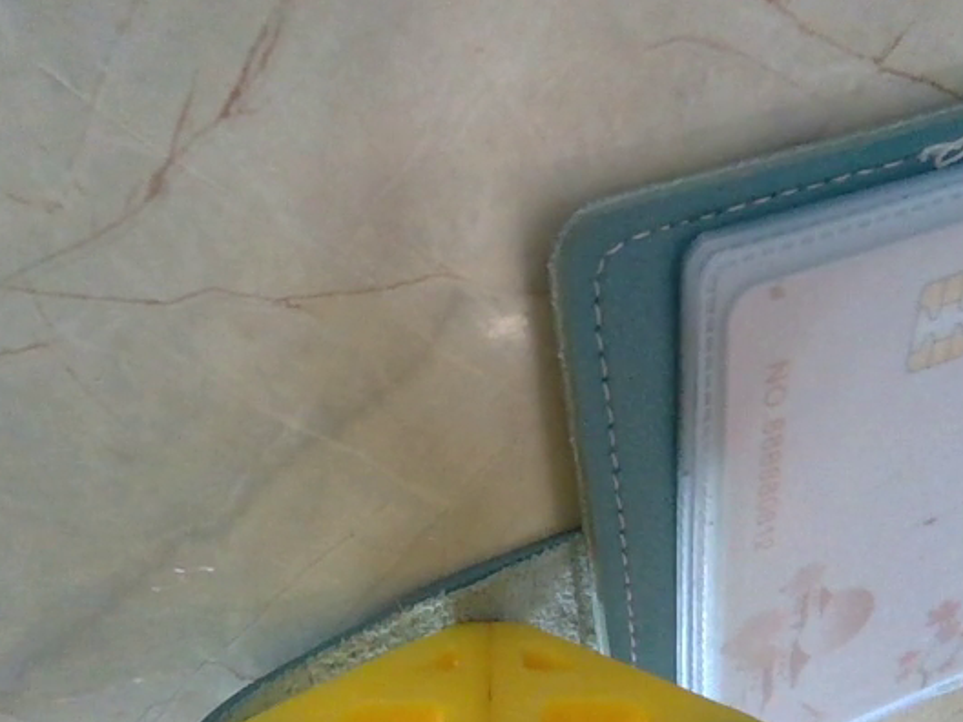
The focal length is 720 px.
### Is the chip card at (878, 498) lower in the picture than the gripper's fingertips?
No

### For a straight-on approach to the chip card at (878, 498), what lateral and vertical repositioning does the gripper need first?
Right 0.048 metres, up 0.021 metres

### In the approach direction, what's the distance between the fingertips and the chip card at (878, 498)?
Approximately 0.006 metres

